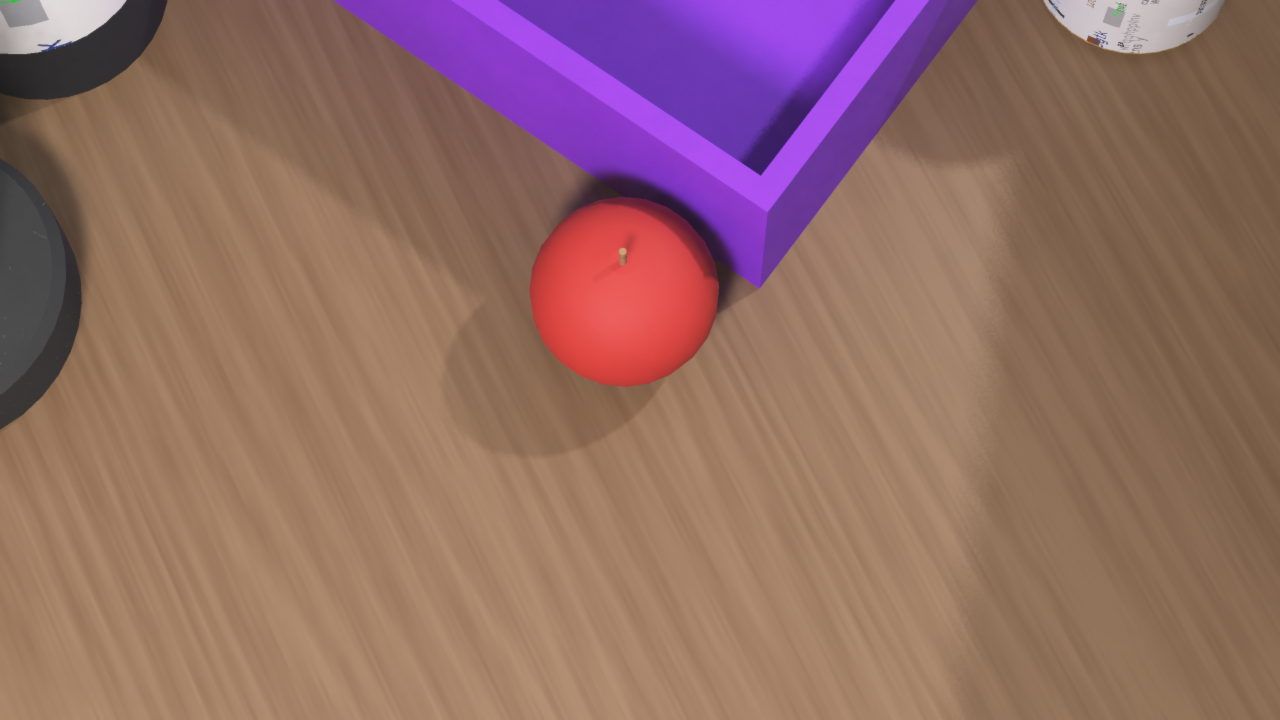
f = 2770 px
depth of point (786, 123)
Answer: 99.6 cm
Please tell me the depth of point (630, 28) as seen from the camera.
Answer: 100.8 cm
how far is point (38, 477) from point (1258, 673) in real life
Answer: 42.2 cm
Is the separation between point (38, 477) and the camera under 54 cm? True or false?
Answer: false
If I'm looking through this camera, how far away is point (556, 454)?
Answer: 96.1 cm
